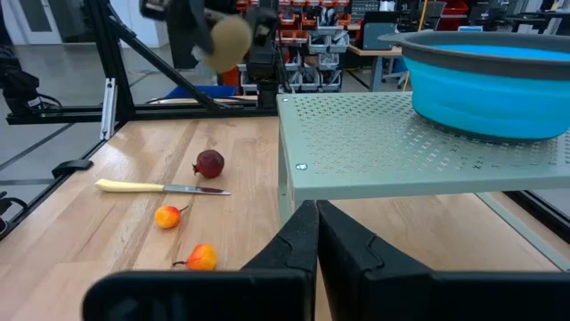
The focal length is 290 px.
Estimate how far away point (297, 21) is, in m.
2.17
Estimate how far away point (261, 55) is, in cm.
67.2
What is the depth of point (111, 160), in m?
0.55
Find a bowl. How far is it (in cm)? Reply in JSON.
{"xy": [490, 77], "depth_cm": 22.2}
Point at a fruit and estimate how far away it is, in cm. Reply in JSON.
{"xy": [208, 166], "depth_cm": 48.0}
